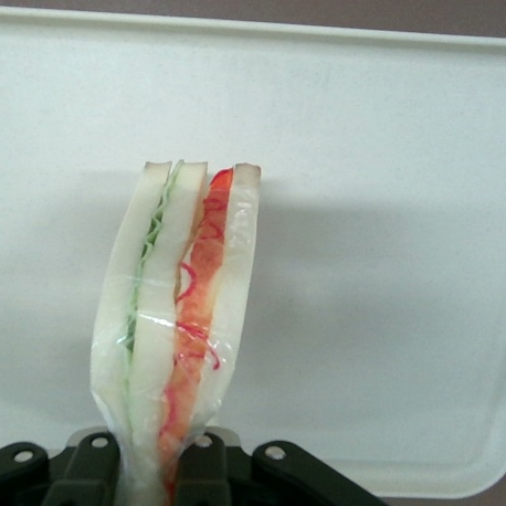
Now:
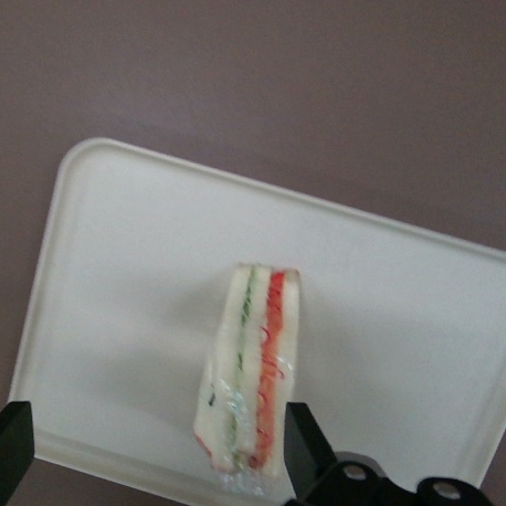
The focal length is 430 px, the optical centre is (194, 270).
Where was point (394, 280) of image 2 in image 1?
[380, 132]
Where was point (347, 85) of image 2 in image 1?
out of view
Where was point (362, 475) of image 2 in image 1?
on the gripper
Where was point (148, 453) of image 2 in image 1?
hidden
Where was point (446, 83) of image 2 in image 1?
out of view
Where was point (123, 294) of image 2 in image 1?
[0, 244]
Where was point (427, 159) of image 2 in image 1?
out of view
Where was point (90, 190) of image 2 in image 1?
out of view
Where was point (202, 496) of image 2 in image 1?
hidden
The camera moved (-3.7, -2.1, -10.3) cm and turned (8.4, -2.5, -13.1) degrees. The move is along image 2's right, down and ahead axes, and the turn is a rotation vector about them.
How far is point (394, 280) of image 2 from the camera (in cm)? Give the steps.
Same point in image 1: (380, 132)
Lens distortion: small
Corrected for the turn = (380, 132) rotated by (-8.4, 2.5, 13.1) degrees = (416, 243)
Parallax in y = 243 - 280 = -37 px
Pixels from centre = 243 - 270 = -27 px
Depth = (focal length * move down - pixels from centre * move ahead) / parallax = (430 * (-2.1) - (-27) * (-10.3)) / (-37) = (-903 - 278.1) / (-37) = -1181.1 / (-37) = 31.9 cm
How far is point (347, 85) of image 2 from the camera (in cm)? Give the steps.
Same point in image 1: out of view, so can't triangulate
Estimated depth ≈ 30.5 cm
